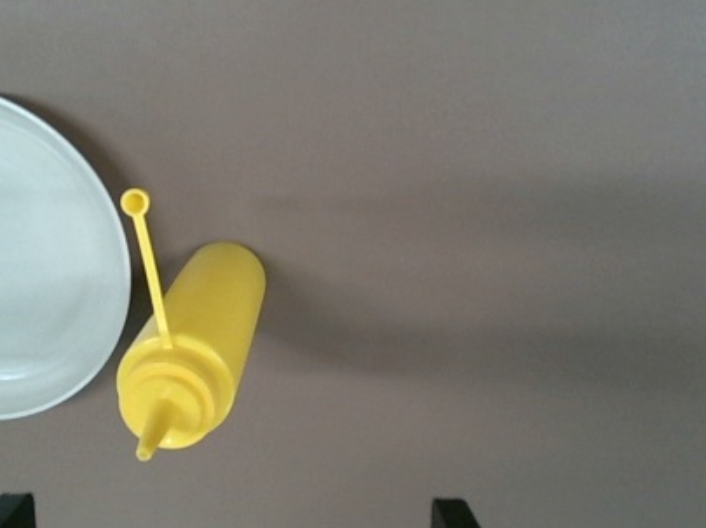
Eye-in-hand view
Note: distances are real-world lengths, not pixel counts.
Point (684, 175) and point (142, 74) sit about 299 millimeters from each other.
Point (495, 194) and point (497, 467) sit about 177 millimeters from each other.
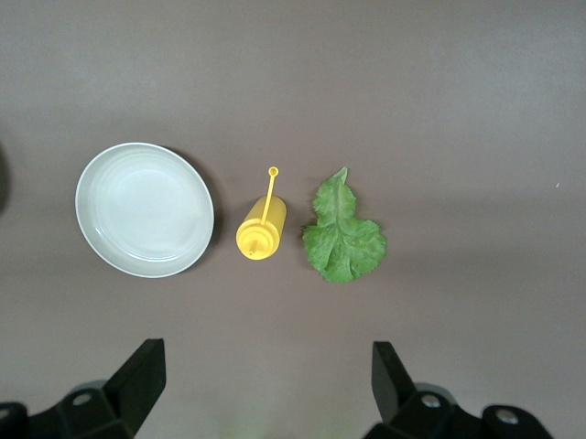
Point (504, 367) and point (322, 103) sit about 518 millimeters from each other.
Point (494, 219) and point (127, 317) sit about 594 millimeters from each other.
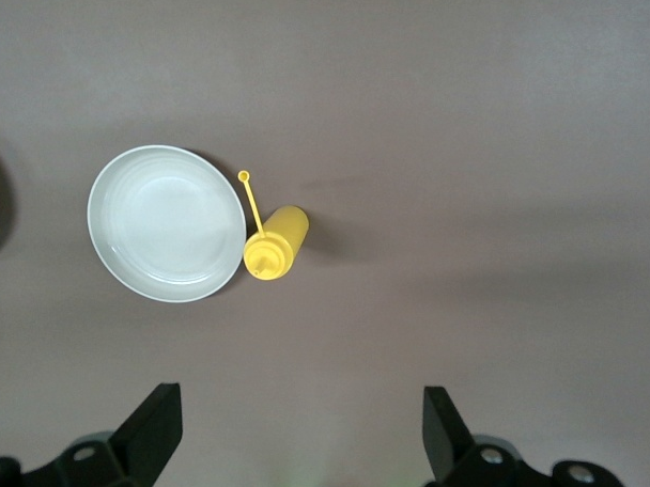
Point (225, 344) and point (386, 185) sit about 310 millimeters from each other.
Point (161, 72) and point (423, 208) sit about 351 millimeters from each other.
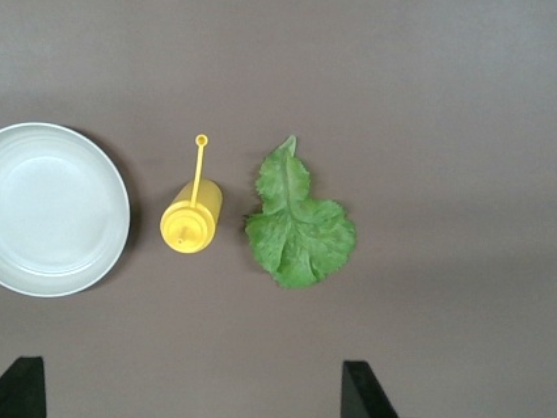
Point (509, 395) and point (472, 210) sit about 238 millimeters from each other.
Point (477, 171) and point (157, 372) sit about 444 millimeters from each other.
